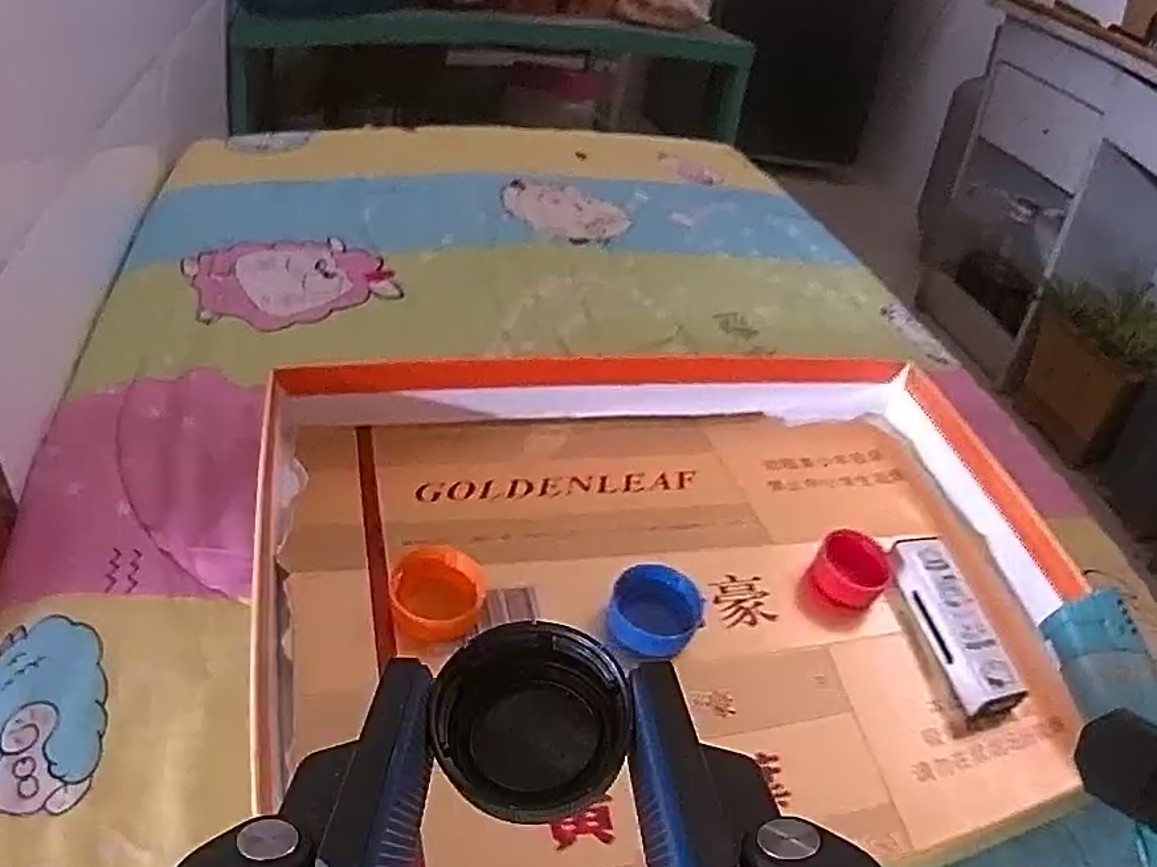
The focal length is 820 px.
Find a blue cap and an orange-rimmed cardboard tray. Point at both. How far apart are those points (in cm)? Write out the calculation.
Blue cap: pixel (657, 606), depth ≈ 27.0 cm
Orange-rimmed cardboard tray: pixel (554, 469), depth ≈ 32.8 cm
Difference in the image plane ≈ 5.7 cm
Depth difference = 32.8 − 27.0 = 5.8 cm
Distance = √(difference in the image plane² + depth difference²) = √(5.7² + 5.8²) = 8.1 cm
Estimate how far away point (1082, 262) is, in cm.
126.6
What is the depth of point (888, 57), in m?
2.183
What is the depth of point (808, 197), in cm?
214.2
